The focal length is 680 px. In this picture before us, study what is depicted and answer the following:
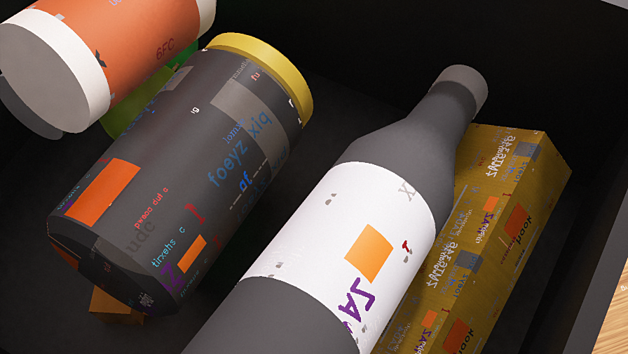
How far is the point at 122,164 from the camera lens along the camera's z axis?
33.7cm

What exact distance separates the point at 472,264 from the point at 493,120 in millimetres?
156

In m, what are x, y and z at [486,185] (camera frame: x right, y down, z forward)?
(0.090, 0.005, 0.354)

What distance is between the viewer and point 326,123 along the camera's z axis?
506mm

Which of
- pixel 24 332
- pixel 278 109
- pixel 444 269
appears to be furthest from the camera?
pixel 24 332

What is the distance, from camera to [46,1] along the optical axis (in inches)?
13.62

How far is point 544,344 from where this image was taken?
12.57 inches

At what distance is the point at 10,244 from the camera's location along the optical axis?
1.569ft

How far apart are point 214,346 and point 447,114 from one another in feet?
0.595

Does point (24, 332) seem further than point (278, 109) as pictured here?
Yes

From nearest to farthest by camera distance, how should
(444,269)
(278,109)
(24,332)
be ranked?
(444,269)
(278,109)
(24,332)

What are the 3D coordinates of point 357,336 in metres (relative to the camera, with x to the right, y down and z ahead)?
(0.016, 0.060, 0.256)

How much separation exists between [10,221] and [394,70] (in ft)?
0.959

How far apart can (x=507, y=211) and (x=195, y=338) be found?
6.77 inches

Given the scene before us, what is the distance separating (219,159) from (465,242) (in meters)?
0.131

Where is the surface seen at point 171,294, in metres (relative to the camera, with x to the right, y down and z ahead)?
(-0.069, 0.057, 0.331)

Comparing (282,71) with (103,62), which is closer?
(103,62)

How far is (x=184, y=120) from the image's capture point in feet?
1.146

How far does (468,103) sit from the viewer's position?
36.9 cm

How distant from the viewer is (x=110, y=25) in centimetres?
34.8

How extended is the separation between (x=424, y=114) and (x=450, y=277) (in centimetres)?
8.3

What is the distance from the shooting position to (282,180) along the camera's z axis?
0.486 metres

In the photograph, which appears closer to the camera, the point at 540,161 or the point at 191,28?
the point at 540,161
